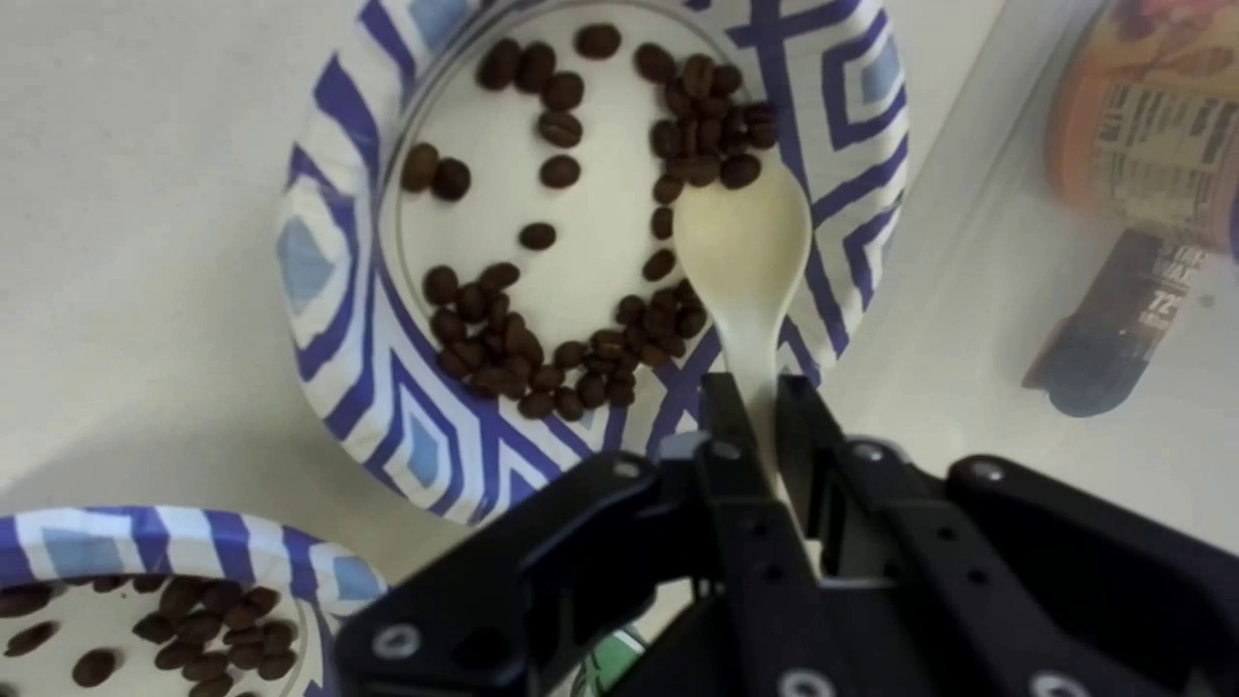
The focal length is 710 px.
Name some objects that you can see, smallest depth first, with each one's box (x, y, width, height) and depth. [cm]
- brown coffee bean: [476, 38, 46, 53]; 15.9 cm
- brown coffee bean: [401, 142, 38, 51]; 16.0 cm
- brown coffee bean: [4, 621, 55, 36]; 16.2 cm
- brown coffee bean: [515, 42, 42, 52]; 16.2 cm
- brown coffee bean: [432, 158, 39, 44]; 16.5 cm
- brown coffee bean: [541, 72, 44, 39]; 16.9 cm
- blue patterned paper plate: [277, 0, 631, 524]; 17.0 cm
- brown coffee bean: [537, 111, 46, 37]; 17.2 cm
- brown coffee bean: [72, 649, 46, 39]; 17.3 cm
- brown coffee bean: [423, 265, 36, 42]; 17.5 cm
- brown coffee bean: [634, 43, 42, 42]; 17.6 cm
- brown coffee bean: [680, 54, 34, 47]; 17.7 cm
- brown coffee bean: [539, 155, 42, 34]; 17.8 cm
- brown coffee bean: [519, 223, 38, 28]; 18.3 cm
- brown coffee bean: [720, 154, 41, 36]; 18.9 cm
- brown coffee bean: [652, 174, 31, 31]; 19.3 cm
- brown coffee bean: [650, 207, 23, 33]; 19.9 cm
- brown coffee bean: [642, 249, 34, 33]; 20.6 cm
- orange plastic jar: [1047, 0, 192, 255]; 21.9 cm

